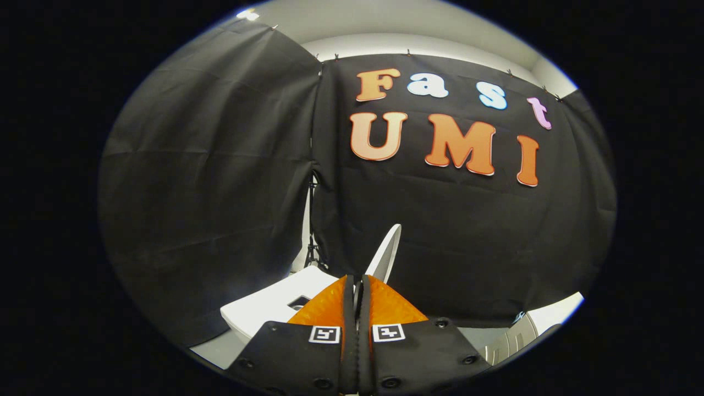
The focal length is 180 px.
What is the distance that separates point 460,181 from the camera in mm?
833

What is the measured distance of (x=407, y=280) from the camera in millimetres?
1034

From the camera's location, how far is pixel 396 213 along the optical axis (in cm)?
101.4

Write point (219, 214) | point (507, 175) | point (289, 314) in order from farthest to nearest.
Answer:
point (507, 175) → point (219, 214) → point (289, 314)

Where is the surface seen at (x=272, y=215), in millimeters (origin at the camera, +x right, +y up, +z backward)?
(-463, -66, -921)

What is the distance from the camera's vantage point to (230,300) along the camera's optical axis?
627 millimetres

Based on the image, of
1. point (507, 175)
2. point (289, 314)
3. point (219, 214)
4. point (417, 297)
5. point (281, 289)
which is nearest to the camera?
point (289, 314)

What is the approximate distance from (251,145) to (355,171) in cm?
63.5

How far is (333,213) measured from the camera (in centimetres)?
127.2

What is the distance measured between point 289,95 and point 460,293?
1801mm

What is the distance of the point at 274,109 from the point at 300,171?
481 millimetres

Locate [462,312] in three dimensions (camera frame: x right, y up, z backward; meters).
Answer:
(0.754, -0.875, -0.893)

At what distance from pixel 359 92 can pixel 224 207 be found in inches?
44.67

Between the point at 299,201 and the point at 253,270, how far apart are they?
566 millimetres

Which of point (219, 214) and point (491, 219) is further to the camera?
point (491, 219)

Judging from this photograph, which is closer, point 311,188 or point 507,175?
point 507,175

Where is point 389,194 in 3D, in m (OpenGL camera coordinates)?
(0.190, 0.069, -1.012)

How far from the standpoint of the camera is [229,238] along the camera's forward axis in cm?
66.3

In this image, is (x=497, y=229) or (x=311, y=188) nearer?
(x=497, y=229)

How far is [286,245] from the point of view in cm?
106.1

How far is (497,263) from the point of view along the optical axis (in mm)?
777

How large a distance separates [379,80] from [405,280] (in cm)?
154.8

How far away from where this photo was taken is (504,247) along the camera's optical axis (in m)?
0.753
